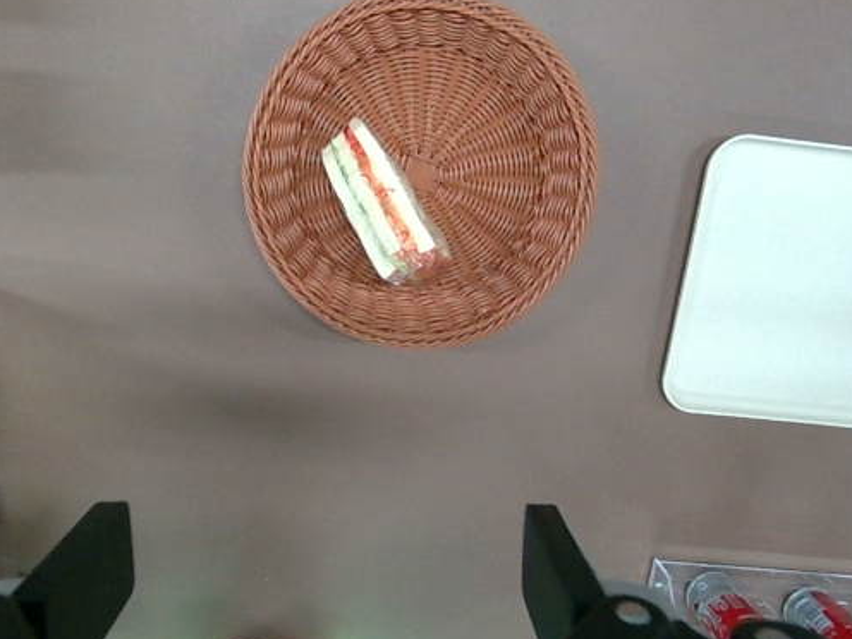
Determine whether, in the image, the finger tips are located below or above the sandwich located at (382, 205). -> Below
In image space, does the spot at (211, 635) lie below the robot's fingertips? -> Yes
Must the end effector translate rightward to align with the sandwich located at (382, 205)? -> Yes
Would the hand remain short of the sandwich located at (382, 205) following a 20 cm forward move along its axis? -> Yes
